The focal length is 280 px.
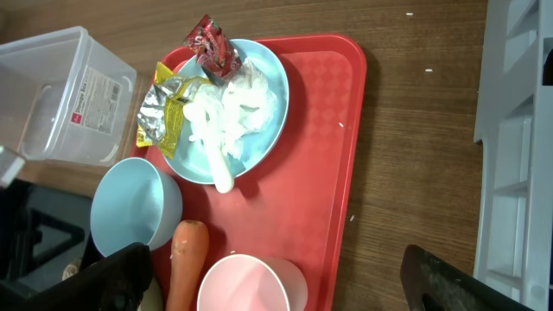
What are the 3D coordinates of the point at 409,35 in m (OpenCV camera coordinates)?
(0.141, -0.124, 0.290)

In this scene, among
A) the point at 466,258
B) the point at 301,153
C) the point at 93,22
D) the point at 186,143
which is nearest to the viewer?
the point at 466,258

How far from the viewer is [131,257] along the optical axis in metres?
0.08

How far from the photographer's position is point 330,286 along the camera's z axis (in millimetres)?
253

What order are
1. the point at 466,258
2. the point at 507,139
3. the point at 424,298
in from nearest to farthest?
the point at 424,298 → the point at 507,139 → the point at 466,258

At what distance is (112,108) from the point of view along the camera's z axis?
1.321 feet

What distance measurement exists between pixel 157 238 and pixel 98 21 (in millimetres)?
476

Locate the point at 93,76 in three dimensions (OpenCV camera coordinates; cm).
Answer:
(-24.0, -10.4, 37.0)

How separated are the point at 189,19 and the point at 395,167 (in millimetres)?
373

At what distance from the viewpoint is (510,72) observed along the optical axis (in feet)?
0.62

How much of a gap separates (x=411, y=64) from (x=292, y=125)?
0.14 metres

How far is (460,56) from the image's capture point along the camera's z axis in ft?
0.87

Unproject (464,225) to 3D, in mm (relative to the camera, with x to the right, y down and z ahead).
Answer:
(159, 59, 231)

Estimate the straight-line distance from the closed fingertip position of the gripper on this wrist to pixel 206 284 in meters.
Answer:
0.17

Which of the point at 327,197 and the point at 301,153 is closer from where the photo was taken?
the point at 327,197

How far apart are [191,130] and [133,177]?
0.09 meters

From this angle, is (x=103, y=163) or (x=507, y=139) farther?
(x=103, y=163)

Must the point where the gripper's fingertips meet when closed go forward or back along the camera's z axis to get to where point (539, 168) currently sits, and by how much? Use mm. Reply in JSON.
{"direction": "forward", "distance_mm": 46}

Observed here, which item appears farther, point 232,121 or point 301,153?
point 232,121

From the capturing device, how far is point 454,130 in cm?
25.2

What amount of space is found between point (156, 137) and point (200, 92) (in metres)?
0.08

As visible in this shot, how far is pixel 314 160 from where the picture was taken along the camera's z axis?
0.966ft

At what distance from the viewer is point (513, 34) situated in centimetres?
19.3

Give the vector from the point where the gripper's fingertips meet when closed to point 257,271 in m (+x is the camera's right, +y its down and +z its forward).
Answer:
(-0.015, 0.069, 0.152)

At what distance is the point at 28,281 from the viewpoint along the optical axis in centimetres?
41.6

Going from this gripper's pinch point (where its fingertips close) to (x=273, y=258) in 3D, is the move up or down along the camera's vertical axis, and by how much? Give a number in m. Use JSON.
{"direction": "down", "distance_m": 0.064}

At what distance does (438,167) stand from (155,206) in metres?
0.33
